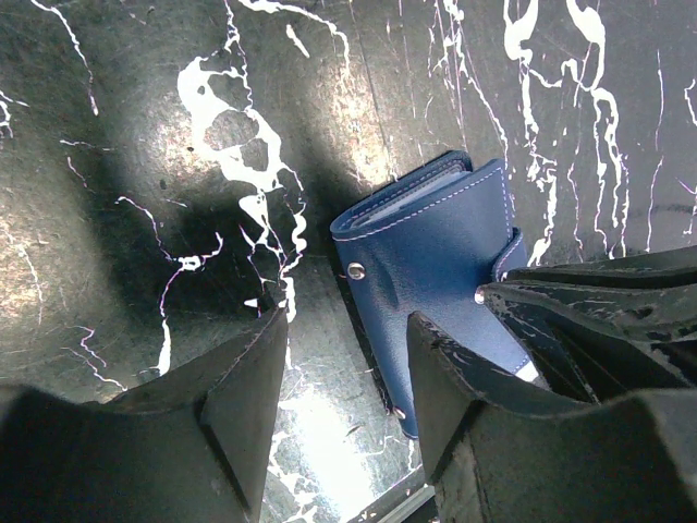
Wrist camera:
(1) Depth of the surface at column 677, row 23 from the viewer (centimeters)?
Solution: 22.3cm, roughly.
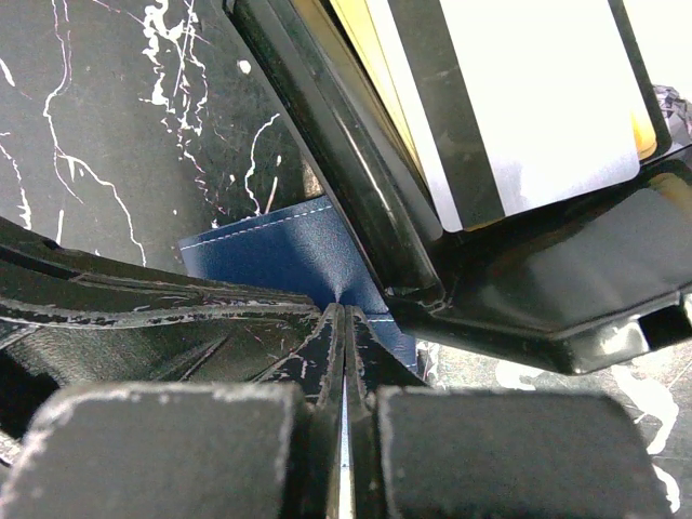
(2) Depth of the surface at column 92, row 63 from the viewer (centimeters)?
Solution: 15.8cm, roughly.
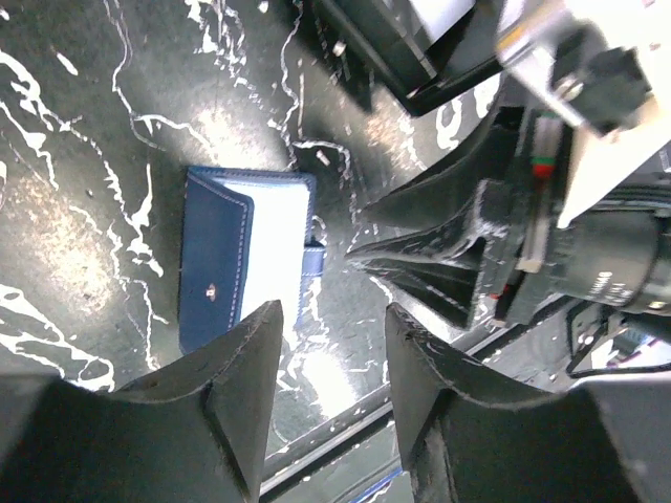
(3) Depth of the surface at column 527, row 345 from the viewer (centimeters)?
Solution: 41.4cm, roughly.
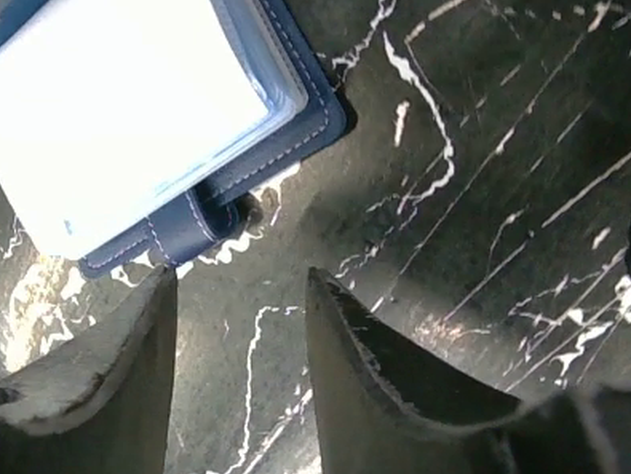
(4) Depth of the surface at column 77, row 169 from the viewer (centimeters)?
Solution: 17.1cm, roughly.
